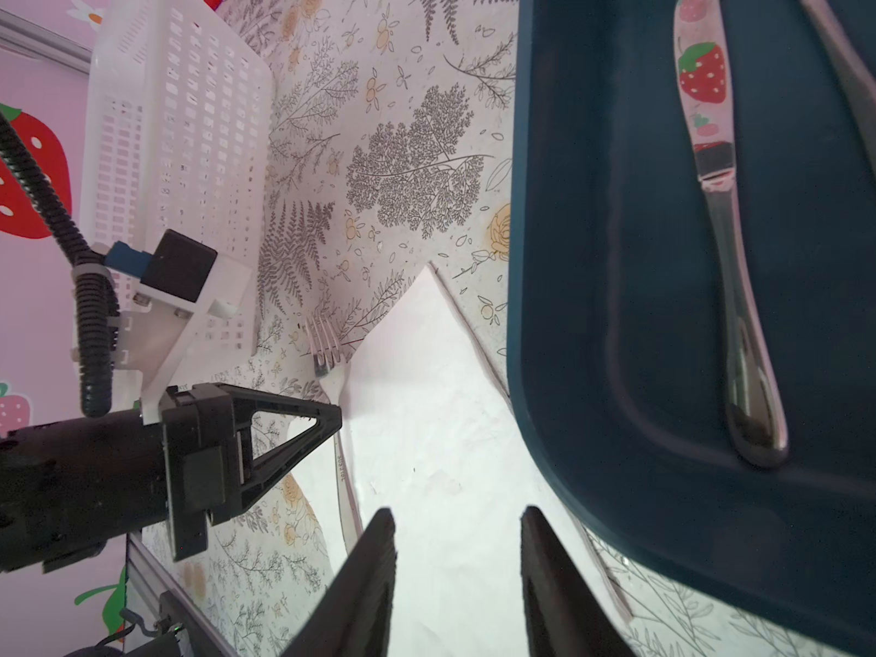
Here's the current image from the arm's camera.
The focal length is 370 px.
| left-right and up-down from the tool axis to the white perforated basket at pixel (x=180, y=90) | left: 21.1 centimetres, up: 10.9 centimetres |
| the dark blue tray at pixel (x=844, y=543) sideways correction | right: 10.6 centimetres |
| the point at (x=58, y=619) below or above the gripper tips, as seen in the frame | below |
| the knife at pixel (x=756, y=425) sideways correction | right: 10.5 centimetres |
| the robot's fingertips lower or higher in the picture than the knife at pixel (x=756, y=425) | lower |
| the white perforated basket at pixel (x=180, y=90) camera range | 28.4 centimetres |
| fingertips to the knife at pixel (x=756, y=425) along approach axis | 3.6 centimetres |
